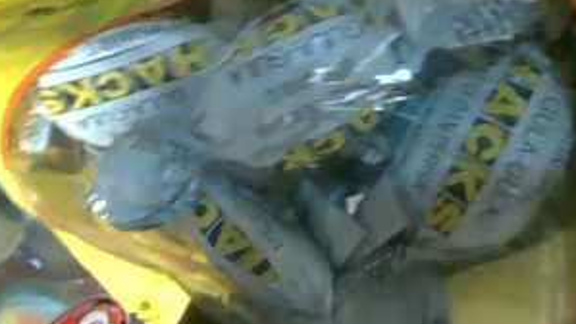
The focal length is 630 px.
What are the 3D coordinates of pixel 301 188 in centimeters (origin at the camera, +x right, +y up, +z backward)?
(0.1, -0.3, -8.2)

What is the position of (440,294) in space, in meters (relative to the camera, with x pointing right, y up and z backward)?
(0.020, -0.017, -0.087)

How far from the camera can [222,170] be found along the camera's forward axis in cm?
8.0

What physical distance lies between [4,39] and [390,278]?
62 millimetres

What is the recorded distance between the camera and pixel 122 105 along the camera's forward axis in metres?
0.081

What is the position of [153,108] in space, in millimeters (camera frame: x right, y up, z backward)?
(-18, 7, -81)

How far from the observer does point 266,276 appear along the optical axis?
0.083 m

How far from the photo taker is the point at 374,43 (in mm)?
75

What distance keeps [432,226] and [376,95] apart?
1.9 cm

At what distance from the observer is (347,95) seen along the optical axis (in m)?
0.076

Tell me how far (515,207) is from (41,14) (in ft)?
0.220

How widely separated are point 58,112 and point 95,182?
0.011 metres

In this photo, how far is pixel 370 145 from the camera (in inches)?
3.14

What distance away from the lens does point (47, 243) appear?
12.2 centimetres

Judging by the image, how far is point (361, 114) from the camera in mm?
77

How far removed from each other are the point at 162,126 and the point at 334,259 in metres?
0.028

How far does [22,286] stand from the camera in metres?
0.124
